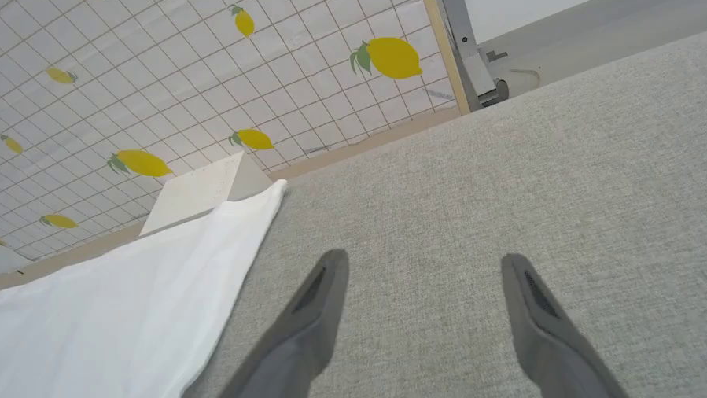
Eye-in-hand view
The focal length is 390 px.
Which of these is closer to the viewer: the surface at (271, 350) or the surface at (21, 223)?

The surface at (271, 350).

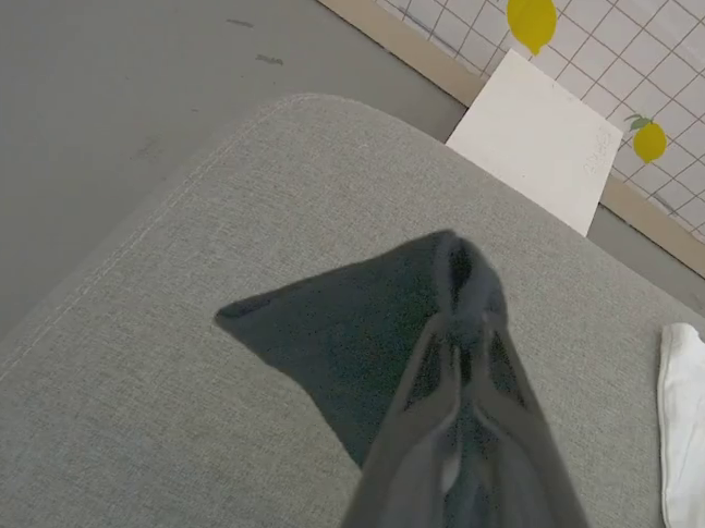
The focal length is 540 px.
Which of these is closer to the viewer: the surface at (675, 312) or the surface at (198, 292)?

The surface at (198, 292).

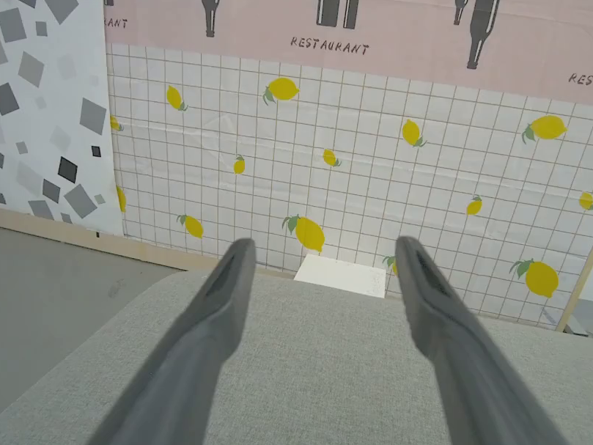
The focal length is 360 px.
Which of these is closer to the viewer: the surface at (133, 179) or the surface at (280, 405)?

The surface at (280, 405).

